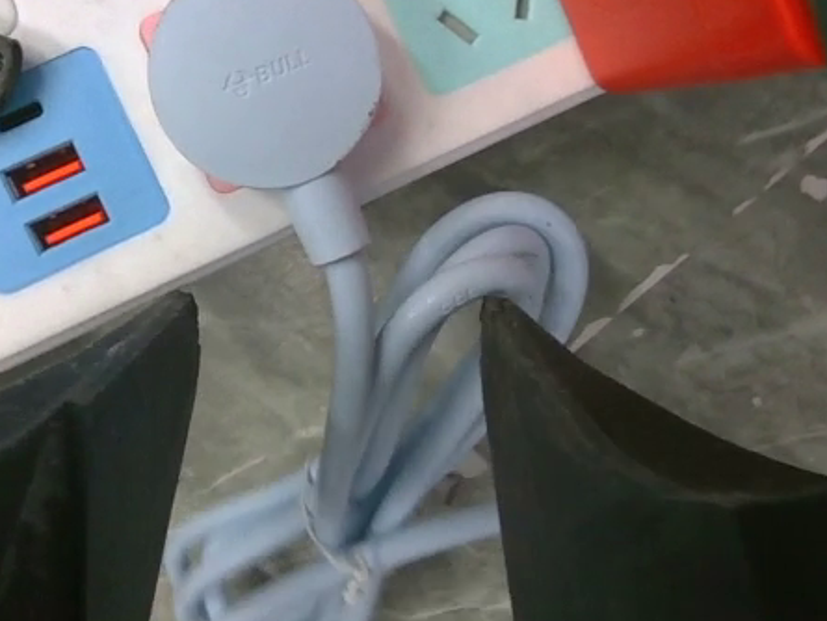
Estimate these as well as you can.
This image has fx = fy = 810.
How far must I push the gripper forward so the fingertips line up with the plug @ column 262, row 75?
15 mm
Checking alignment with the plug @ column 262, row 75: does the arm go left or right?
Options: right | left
left
